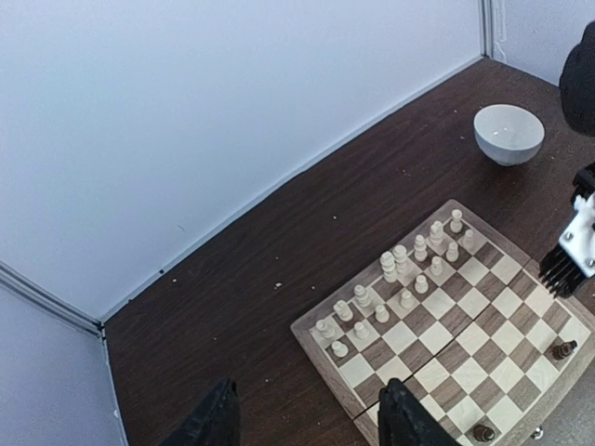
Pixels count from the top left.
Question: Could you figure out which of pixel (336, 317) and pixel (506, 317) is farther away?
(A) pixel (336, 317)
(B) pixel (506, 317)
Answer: (A) pixel (336, 317)

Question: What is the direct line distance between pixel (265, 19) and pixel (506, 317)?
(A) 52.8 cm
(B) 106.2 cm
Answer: (A) 52.8 cm

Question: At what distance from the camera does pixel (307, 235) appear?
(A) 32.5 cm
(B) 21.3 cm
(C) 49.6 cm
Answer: (C) 49.6 cm

